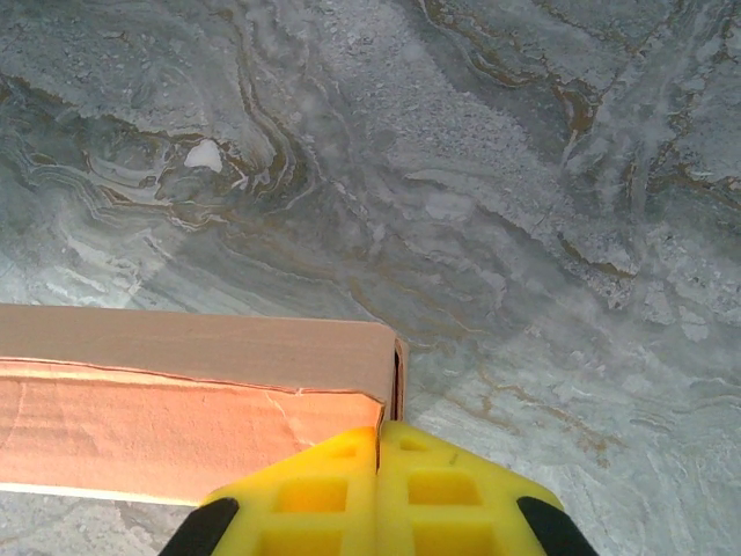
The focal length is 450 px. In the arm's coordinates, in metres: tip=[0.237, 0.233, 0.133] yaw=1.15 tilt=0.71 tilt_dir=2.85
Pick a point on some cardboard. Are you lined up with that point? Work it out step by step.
Cardboard: pixel (127, 404)
Spot straight below the gripper: (403, 422)
Gap right in the picture ≈ -0.056 m
Gap up in the picture ≈ 0.009 m
Picture right, in the arm's axes = (cos(yaw), sin(yaw)) = (cos(1.15), sin(1.15)) = (0.408, 0.913)
Picture up, in the arm's axes = (-sin(yaw), cos(yaw)) = (-0.913, 0.408)
Move = gap right × picture right + gap up × picture up = -0.056 × (0.408, 0.913) + 0.009 × (-0.913, 0.408) = (-0.031, -0.047) m
New position = tip + move = (0.237, 0.233) + (-0.031, -0.047) = (0.206, 0.186) m
Distance to move = √((-0.031)² + (-0.047)²) = 0.056 m
Lined up (within 0.02 m)? 0.056 ≥ 0.02, so no
